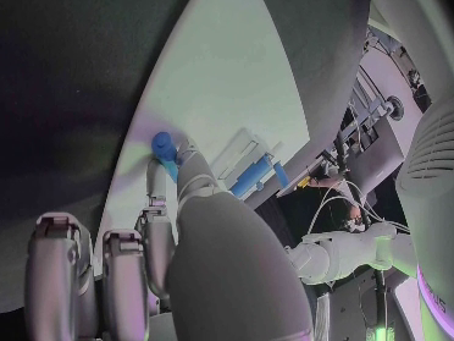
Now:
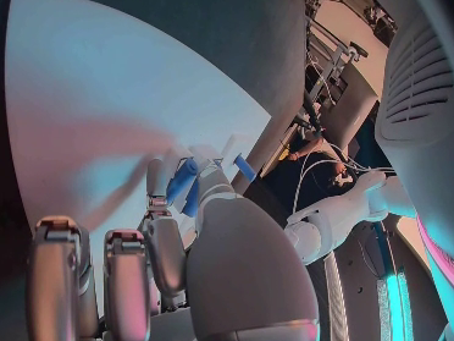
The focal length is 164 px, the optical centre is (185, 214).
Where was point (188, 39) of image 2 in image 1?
[288, 53]
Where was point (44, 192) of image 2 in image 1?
[158, 108]
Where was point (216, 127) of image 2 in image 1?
[275, 129]
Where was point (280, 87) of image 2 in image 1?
[323, 116]
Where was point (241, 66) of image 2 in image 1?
[306, 88]
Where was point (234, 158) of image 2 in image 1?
[274, 163]
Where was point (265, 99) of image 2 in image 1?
[311, 122]
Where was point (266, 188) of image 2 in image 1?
[278, 210]
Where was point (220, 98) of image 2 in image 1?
[286, 106]
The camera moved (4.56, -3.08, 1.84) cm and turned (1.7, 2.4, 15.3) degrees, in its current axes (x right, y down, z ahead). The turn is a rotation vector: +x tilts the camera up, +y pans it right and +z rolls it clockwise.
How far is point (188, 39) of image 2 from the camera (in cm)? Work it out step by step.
Same point in image 1: (288, 53)
Lens distortion: too large to triangulate
Depth by eye ~ 7.7 cm
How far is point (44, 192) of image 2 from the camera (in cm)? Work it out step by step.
Same point in image 1: (158, 108)
Lens distortion: too large to triangulate
Depth by eye ~ 7.0 cm
